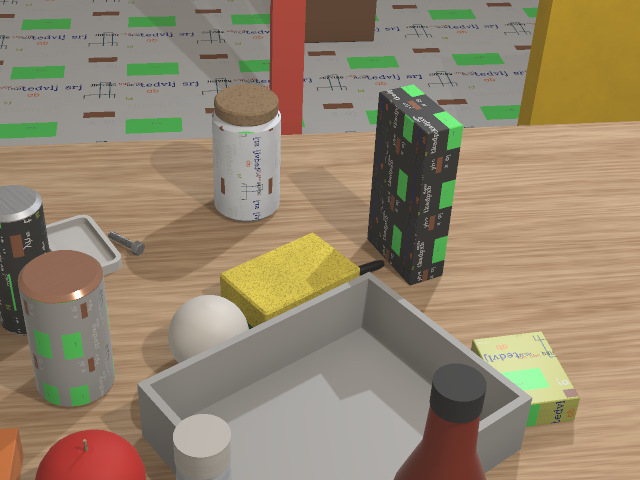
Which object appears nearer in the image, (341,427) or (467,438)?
(467,438)

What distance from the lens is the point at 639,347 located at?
934mm

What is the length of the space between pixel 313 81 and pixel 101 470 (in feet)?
7.928

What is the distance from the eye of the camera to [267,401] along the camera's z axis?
0.857 m

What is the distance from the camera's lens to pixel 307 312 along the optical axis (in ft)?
2.862

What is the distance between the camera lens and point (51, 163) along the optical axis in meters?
1.147

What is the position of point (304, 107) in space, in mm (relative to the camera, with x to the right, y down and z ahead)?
(-45, -382, 2902)

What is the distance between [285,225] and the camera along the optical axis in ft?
3.503

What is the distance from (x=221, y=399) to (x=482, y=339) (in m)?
0.235

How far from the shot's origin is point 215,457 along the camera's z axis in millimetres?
513

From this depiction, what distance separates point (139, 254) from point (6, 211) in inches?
7.75

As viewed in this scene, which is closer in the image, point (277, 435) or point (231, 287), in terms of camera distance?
point (277, 435)

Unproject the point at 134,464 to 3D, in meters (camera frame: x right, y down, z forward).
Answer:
(-0.133, 0.161, 0.725)

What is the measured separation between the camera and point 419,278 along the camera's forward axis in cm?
99.4

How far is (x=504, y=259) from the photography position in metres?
1.034

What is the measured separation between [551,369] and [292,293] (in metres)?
0.239

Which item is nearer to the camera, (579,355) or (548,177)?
(579,355)
